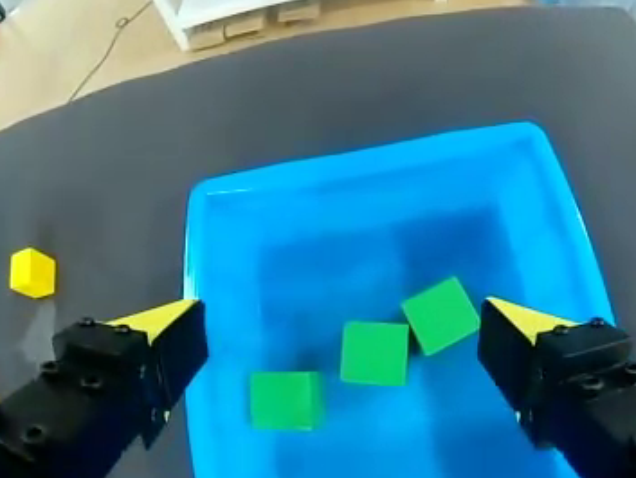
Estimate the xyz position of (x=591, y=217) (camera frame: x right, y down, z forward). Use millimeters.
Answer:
(170, -7, 194)

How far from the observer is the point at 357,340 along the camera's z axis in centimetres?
17.6

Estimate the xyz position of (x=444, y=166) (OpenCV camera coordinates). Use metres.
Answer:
(0.056, -0.031, 0.161)

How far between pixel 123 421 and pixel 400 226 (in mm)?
176

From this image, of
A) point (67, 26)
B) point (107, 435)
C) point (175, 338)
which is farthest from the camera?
point (67, 26)

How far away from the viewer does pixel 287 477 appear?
0.184 meters

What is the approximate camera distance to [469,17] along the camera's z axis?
10.56 inches

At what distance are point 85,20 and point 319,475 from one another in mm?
2681

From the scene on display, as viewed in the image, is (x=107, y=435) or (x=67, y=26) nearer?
(x=107, y=435)

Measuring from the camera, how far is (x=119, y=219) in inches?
10.70

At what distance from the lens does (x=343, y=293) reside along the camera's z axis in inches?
8.31

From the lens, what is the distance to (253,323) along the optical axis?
20.4cm

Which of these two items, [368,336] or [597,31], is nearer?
[368,336]

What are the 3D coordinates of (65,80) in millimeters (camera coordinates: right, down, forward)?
(-1402, -772, 1606)

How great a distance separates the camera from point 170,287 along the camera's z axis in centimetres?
24.2

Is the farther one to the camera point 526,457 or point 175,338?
point 526,457

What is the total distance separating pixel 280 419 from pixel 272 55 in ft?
0.903

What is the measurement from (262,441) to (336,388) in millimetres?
50

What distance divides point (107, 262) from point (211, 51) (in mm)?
1403

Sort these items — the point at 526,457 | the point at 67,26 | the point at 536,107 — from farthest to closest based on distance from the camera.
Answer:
the point at 67,26, the point at 536,107, the point at 526,457

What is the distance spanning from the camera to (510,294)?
18.7cm

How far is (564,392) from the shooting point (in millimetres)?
64

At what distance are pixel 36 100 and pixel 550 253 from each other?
7.830 feet
